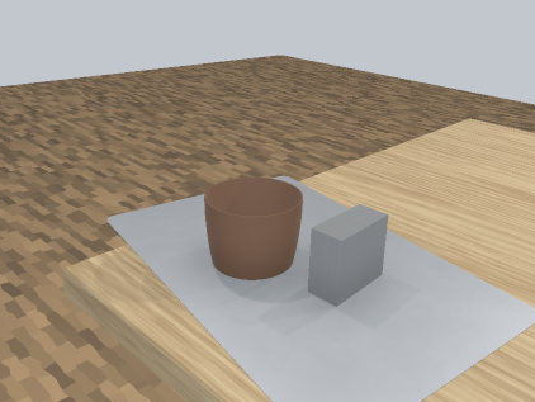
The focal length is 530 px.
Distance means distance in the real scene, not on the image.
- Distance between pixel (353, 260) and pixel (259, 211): 13.2 centimeters
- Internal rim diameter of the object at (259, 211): 8.6 centimeters
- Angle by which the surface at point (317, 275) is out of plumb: 0 degrees
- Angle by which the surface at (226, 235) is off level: 86 degrees
